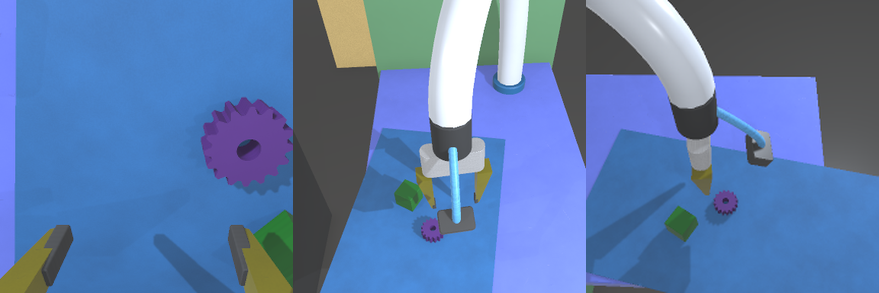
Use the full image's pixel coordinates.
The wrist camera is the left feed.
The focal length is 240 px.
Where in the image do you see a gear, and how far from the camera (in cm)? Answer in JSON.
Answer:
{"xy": [251, 153], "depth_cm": 12.6}

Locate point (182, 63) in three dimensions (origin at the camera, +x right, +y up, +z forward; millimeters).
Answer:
(21, 42, 120)

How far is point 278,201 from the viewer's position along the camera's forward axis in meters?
0.151

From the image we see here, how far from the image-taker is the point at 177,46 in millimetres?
117

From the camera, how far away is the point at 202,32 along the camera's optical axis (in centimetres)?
11.2

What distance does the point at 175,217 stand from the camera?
16.8cm

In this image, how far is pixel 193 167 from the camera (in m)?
0.147

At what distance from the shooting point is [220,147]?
0.393ft

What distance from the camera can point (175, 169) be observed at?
15.0 cm

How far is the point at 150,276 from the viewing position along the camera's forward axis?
7.90 inches
